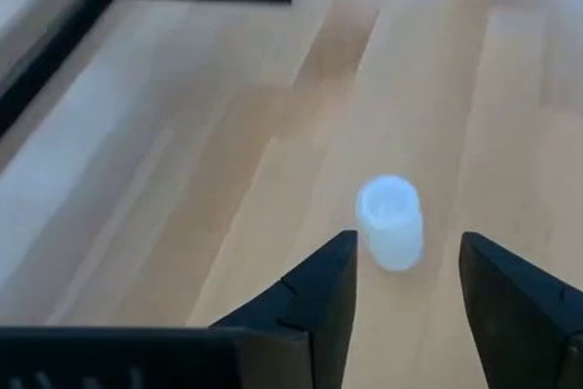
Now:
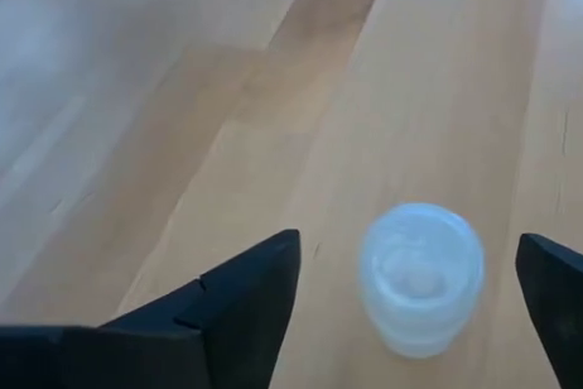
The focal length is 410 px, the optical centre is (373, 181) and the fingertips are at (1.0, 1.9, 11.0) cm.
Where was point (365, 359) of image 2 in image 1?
[367, 280]
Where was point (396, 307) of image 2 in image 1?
[375, 230]
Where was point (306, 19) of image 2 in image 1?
[318, 63]
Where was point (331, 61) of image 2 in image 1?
[337, 93]
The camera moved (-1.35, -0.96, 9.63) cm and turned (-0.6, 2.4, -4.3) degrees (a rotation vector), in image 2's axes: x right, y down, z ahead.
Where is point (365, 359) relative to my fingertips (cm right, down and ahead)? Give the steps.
In image 1: (367, 280)
Lens distortion: small
With the camera's turn undone = (367, 280) rotated by (0.6, -2.4, 4.3) degrees = (343, 274)
Shift in y = 274 − 359 = -85 px
Pixels from centre = 274 − 181 = 93 px
Depth = (focal length × move down − pixels from centre × move ahead) / shift = (410 × (-0.96) − 93 × 9.63) / (-85) = (-393.6 − 895.59) / (-85) = -1289.19 / (-85) = 15.2 cm
Right of the camera = (x − centre x) × depth / focal length = (365 − 373) × 15.2 / 410 = -0.3 cm
Down from the camera = (y − centre y) × depth / focal length = (359 − 181) × 15.2 / 410 = 6.6 cm
From the fingertips = (right, down, depth) − fingertips = (-0.3, 6.6, 15.2) − (1.0, 1.9, 11.0) = (-1.3, 4.7, 4.2) cm
Would the fingertips close on that exact spot? no
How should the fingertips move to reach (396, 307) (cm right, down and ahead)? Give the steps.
In image 1: (375, 230)
Lens distortion: small
With the camera's turn undone = (375, 230) rotated by (0.6, -2.4, 4.3) degrees = (354, 225)
Shift in y = 225 − 307 = -82 px
Pixels from centre = 225 − 181 = 44 px
Depth = (focal length × move down − pixels from centre × move ahead) / shift = (410 × (-0.96) − 44 × 9.63) / (-82) = (-393.6 − 423.72) / (-82) = -817.32 / (-82) = 10.0 cm
Right of the camera = (x − centre x) × depth / focal length = (396 − 373) × 10.0 / 410 = 0.6 cm
Down from the camera = (y − centre y) × depth / focal length = (307 − 181) × 10.0 / 410 = 3.1 cm
From the fingertips = (right, down, depth) − fingertips = (0.6, 3.1, 10.0) − (1.0, 1.9, 11.0) = (-0.4, 1.2, -1.0) cm
Would the fingertips close on that exact spot? yes
